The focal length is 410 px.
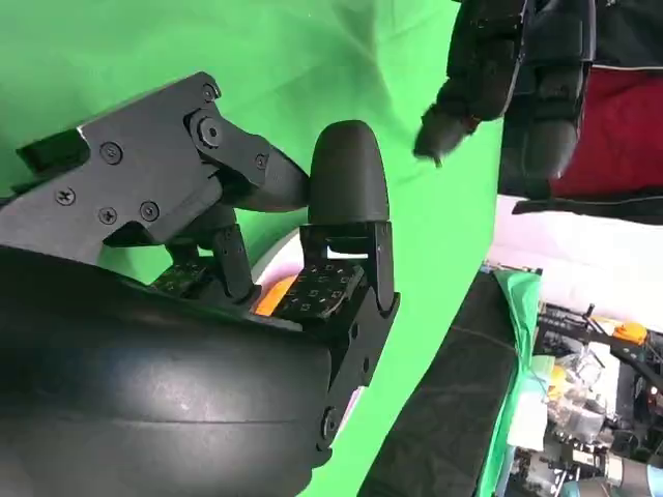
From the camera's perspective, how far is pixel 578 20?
0.229 metres

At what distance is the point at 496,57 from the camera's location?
0.751 feet

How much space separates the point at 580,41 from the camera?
23.1 centimetres

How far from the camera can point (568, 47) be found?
234 millimetres
